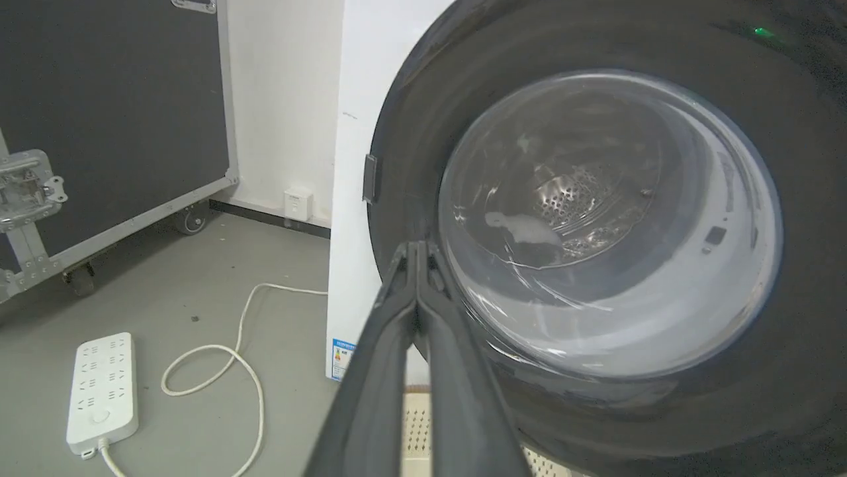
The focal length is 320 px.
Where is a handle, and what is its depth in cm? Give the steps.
Pixel: (370, 177)
Edges: (368, 203), (371, 155)
Apparent size = sqrt((371 - 368)^2 + (203 - 155)^2) = 48 px
Real size: about 6.0 cm
Distance from the camera = focal length * real size / apparent size = 320 * 6.0 / 48 = 40.0 cm
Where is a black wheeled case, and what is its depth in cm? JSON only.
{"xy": [112, 100], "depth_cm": 66.2}
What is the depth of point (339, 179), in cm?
44.8
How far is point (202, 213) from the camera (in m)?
1.09
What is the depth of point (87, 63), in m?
0.59
